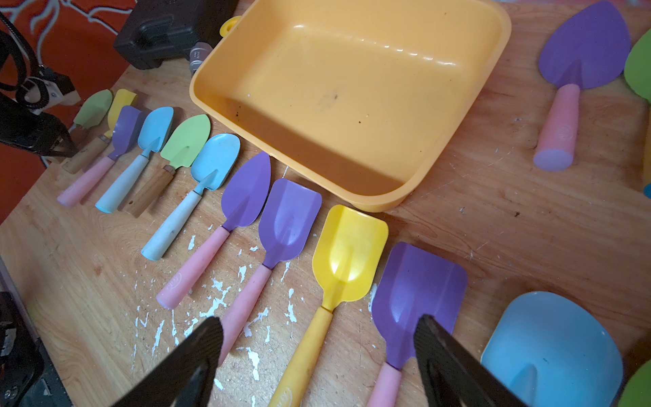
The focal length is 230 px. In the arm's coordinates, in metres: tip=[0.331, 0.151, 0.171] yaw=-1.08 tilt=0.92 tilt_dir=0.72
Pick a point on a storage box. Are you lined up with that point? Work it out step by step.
Storage box: at (380, 205)
Where the gripper would land, going straight down: (363, 318)
Error right in the image ≈ 0.029 m
Error up in the image ≈ 0.086 m
Image right, in the arm's axes = (cos(yaw), sin(yaw)) = (cos(-1.08), sin(-1.08)) = (0.471, -0.882)
Image up, in the arm's axes = (-sin(yaw), cos(yaw)) = (0.882, 0.471)
Move = error right × image right + error up × image up = 0.029 × (0.471, -0.882) + 0.086 × (0.882, 0.471) = (0.090, 0.015) m
Target = tip + move = (0.331, 0.151) + (0.090, 0.015) = (0.421, 0.166) m
Length of the move = √(0.090² + 0.015²) = 0.091 m
Lined up (within 0.02 m)? 0.091 ≥ 0.02, so no
